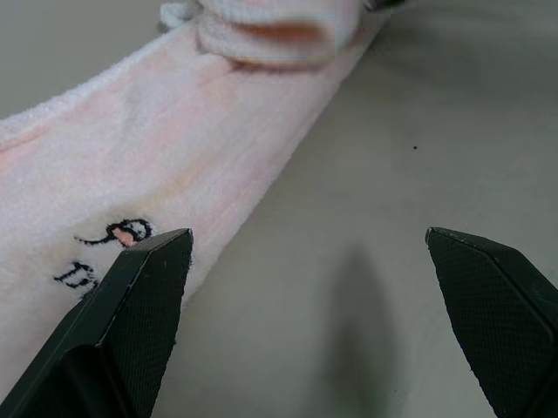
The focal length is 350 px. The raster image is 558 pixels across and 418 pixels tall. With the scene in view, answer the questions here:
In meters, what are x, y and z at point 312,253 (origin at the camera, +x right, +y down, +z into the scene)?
(0.013, 0.016, 0.130)

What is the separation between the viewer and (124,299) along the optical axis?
0.06 m

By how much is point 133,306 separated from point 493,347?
0.07m

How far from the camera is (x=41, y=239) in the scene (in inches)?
4.37

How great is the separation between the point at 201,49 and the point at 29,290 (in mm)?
147

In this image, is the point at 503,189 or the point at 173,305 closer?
the point at 173,305

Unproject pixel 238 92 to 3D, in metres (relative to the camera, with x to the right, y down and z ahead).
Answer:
(-0.020, -0.059, 0.169)

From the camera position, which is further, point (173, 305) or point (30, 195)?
point (30, 195)

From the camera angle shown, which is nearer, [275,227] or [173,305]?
[173,305]

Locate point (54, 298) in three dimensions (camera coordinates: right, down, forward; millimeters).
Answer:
(-69, 27, 105)

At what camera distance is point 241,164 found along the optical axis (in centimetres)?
14.5

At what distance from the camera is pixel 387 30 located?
21.3 cm

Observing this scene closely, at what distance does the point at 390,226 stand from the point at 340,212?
0.02 metres

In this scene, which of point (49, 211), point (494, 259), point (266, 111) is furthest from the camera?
point (266, 111)

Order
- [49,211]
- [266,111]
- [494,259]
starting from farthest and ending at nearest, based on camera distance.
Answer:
1. [266,111]
2. [49,211]
3. [494,259]

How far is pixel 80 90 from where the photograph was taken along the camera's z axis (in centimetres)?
16.7

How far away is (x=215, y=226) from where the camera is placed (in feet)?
0.42

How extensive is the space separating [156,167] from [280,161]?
2.05 inches

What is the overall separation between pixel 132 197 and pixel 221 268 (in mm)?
43

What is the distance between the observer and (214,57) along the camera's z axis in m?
0.18

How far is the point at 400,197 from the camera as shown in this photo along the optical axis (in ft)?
0.47

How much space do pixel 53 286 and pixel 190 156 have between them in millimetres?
70

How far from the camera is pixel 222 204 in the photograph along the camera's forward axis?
134 millimetres
